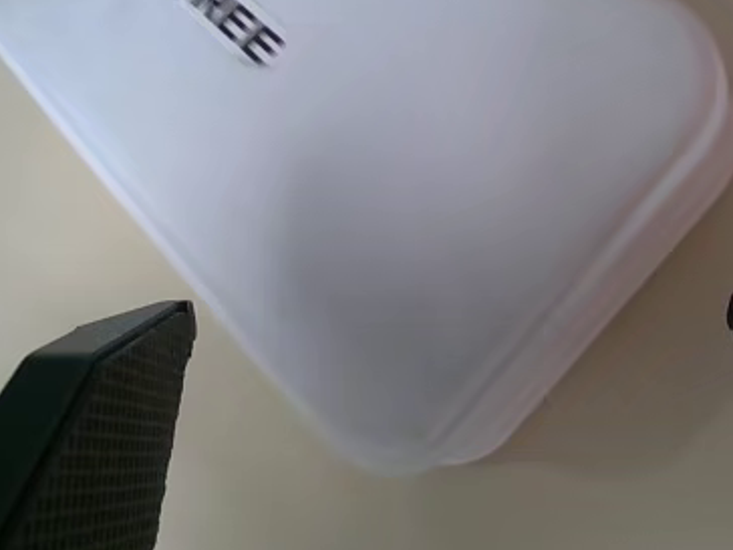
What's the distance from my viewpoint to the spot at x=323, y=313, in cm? Its depth is about 12.0 cm.
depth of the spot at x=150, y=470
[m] The spot at x=150, y=470 sits about 0.088 m away.
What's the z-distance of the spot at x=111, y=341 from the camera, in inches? The camera is 3.2 in from the spot at x=111, y=341.
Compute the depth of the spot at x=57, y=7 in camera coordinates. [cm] Depth: 16.6 cm.
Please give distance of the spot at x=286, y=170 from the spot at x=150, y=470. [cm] The distance is about 5.7 cm.
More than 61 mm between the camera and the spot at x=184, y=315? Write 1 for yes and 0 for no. 1
